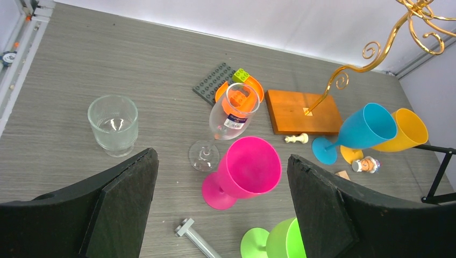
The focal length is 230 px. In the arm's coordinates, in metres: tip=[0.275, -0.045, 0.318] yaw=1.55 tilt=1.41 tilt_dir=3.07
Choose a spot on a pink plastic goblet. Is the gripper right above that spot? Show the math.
Pink plastic goblet: at (247, 174)
Going straight down, the gripper lands at: (170, 225)
Error right in the image ~ 0.111 m
Error up in the image ~ 0.074 m
Image right, in the arm's axes = (cos(yaw), sin(yaw)) = (cos(1.55), sin(1.55)) = (0.021, 1.000)
Image up, in the arm's axes = (-sin(yaw), cos(yaw)) = (-1.000, 0.021)
Move = error right * image right + error up * image up = 0.111 * (0.021, 1.000) + 0.074 * (-1.000, 0.021) = (-0.072, 0.113) m
Target = tip + move = (0.275, -0.045) + (-0.072, 0.113) = (0.203, 0.068) m
Length of the move = sqrt((-0.072)**2 + 0.113**2) = 0.134 m
Lined up (within 0.02 m)? 0.134 >= 0.02, so no
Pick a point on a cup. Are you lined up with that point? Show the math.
Cup: at (113, 110)
Going straight down, the gripper lands at: (170, 225)
Error right in the image ~ -0.120 m
Error up in the image ~ 0.157 m
Image right, in the arm's axes = (cos(yaw), sin(yaw)) = (cos(1.55), sin(1.55)) = (0.021, 1.000)
Image up, in the arm's axes = (-sin(yaw), cos(yaw)) = (-1.000, 0.021)
Move = error right * image right + error up * image up = -0.120 * (0.021, 1.000) + 0.157 * (-1.000, 0.021) = (-0.160, -0.117) m
Target = tip + move = (0.275, -0.045) + (-0.160, -0.117) = (0.115, -0.162) m
Length of the move = sqrt((-0.160)**2 + (-0.117)**2) = 0.198 m
Lined up (within 0.02 m)? 0.198 >= 0.02, so no
